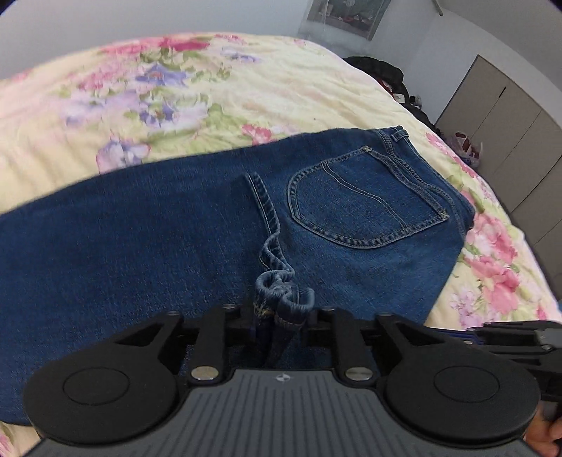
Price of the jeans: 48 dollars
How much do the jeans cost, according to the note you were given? 48 dollars
Can you tell if the back pocket located at column 365, row 200 is closer to the camera than the floral bedspread located at column 211, row 88? Reply YES or NO. YES
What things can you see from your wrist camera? I can see dark blue jeans, a floral bedspread, a black gripper, part of a hand and some dark items at the back.
Camera-to-point column 446, row 124 range in inches? The camera is 90in from point column 446, row 124.
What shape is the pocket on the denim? It is a five-sided patch with a shallow point at its bottom edge.
Calculate the distance from point column 310, row 12 to the floral bedspread located at column 211, row 88. Report lengths in inches. About 75in.
I need to know which of point column 410, row 174 and point column 213, row 78 is farther from the camera. My answer is point column 213, row 78.
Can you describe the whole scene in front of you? A pair of dark blue jeans lies partly folded on a bed with a flowery cover. My black gripper is at the bottom of the view, with its jaws at a bunched-up part of the denim. A hand is partly visible at the right edge, and some dark items lie near the far side of the bed.
